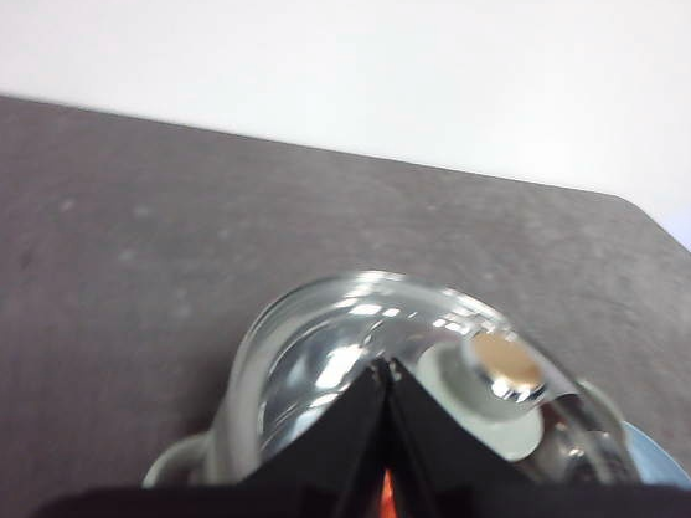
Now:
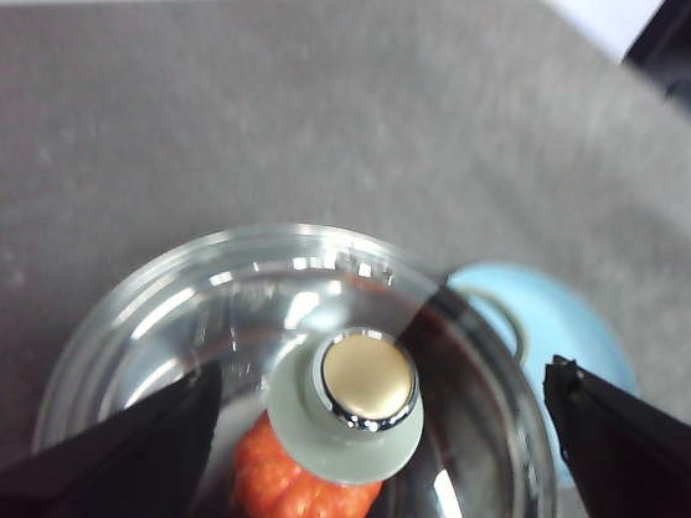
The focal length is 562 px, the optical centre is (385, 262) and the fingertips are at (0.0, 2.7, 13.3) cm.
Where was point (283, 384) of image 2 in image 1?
[432, 367]
